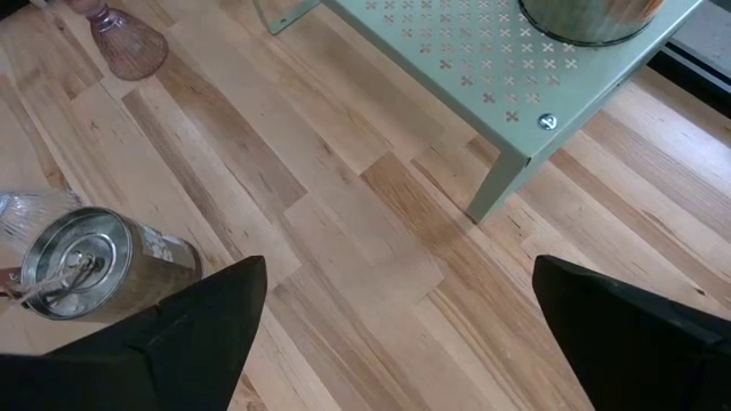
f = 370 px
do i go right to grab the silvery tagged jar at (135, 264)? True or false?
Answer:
False.
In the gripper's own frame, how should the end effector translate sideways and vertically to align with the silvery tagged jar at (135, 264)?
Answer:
Left by 0.17 m; down by 0.07 m.
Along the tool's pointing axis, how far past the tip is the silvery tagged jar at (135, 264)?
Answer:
0.12 m.
